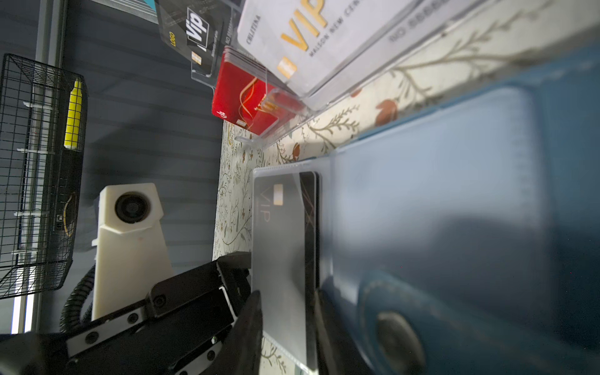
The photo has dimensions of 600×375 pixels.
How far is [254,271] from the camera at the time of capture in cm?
13.3

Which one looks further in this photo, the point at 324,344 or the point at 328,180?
the point at 328,180

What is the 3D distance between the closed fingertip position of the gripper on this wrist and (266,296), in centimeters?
3.2

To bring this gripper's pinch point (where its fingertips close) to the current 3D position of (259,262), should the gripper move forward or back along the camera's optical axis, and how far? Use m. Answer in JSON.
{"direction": "forward", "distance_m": 0.035}

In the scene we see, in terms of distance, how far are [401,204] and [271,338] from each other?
10.0 cm

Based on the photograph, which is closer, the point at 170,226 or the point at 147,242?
the point at 147,242

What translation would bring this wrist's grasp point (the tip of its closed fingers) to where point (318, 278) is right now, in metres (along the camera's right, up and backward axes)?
(0.014, 0.010, -0.001)

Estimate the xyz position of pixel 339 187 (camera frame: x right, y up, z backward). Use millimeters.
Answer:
(21, -2, -90)

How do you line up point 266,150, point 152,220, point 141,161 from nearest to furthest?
point 152,220
point 266,150
point 141,161

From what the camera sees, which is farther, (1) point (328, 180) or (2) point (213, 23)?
(2) point (213, 23)

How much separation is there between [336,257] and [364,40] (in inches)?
3.13

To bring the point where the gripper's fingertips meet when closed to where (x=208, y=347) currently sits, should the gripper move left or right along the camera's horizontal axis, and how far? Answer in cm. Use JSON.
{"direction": "left", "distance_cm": 5.8}

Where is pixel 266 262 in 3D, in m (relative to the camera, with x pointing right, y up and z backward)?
(-0.013, -0.044, -0.124)

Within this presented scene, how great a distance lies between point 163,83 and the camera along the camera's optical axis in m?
0.562

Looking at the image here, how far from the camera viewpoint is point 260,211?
130 millimetres

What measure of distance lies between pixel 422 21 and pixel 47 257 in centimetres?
72.3

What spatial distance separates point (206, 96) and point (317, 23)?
1.993ft

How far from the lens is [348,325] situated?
0.262 ft

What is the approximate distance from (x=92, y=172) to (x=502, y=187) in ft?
2.275

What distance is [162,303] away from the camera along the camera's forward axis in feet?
0.471

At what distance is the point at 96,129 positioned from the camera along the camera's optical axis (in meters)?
0.506

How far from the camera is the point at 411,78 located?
0.244ft

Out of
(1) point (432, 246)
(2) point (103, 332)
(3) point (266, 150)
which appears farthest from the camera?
(3) point (266, 150)

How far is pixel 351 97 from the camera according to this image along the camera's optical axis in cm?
10.3

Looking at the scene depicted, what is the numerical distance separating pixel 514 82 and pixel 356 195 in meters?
0.050

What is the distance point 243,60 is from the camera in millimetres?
121

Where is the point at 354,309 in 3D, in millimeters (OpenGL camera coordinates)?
(24, -44, -79)
